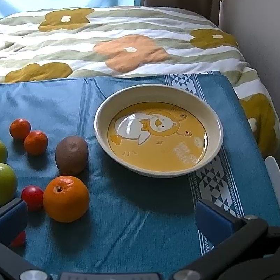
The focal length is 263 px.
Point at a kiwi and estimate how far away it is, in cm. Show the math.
Pixel: (72, 155)
Opposite edges: (55, 155), (88, 155)
Span in the image = 88 - 55 = 33 px
True span: about 4.8 cm
Distance from the camera = focal length * true span / span in the image = 263 * 4.8 / 33 = 38.3 cm
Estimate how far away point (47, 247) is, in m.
0.300
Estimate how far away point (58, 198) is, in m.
0.303
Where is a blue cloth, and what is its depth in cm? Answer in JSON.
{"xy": [141, 226], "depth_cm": 31.9}
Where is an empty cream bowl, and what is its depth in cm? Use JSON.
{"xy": [158, 131], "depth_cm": 42.8}
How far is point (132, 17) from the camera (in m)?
1.215
